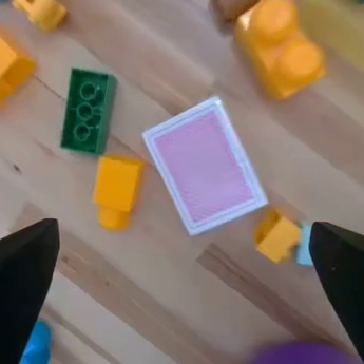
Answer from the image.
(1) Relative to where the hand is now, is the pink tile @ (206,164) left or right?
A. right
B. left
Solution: A.
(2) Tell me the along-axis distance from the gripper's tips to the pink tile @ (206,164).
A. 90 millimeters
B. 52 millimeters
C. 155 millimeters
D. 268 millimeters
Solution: C.
